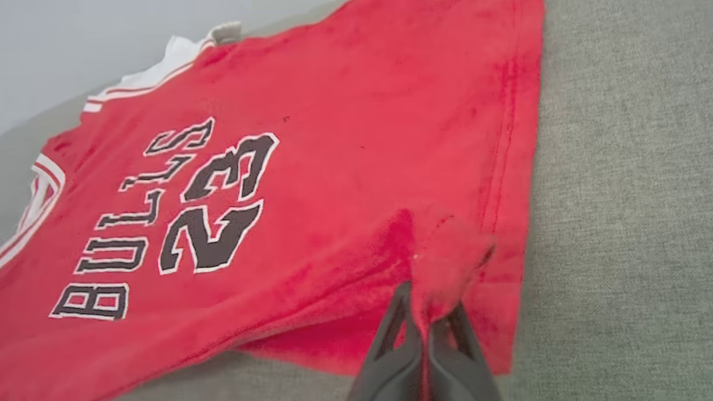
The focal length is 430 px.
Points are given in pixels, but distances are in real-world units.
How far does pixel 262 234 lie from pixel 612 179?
170 millimetres

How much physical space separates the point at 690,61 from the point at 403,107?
0.146 meters

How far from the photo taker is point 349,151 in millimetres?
241

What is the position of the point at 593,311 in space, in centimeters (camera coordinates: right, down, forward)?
(9.0, 4.2, 15.2)

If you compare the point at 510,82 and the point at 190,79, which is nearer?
the point at 510,82

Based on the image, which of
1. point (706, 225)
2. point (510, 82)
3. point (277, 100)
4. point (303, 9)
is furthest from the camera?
point (303, 9)

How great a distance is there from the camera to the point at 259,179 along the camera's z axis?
0.844ft

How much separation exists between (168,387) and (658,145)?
0.868ft

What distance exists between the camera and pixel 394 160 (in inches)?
8.72

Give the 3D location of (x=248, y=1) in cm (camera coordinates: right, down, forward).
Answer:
(-14.3, -26.8, 61.4)

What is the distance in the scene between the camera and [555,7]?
251 mm

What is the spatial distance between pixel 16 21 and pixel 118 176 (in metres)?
0.563

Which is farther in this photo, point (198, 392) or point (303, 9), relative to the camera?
point (303, 9)

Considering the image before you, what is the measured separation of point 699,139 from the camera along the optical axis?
165 mm

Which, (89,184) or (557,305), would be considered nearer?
(557,305)

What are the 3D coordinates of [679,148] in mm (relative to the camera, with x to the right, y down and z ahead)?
(138, -23, 167)

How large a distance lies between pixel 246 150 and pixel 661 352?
0.799 feet

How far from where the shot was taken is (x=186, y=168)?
12.20 inches

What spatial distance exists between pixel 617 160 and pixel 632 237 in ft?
0.125

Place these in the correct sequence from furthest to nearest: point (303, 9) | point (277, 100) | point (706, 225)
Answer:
point (303, 9) > point (277, 100) > point (706, 225)

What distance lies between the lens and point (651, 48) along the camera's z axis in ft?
0.659

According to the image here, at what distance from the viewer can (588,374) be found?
14.3 centimetres

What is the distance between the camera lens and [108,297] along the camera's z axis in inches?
10.67
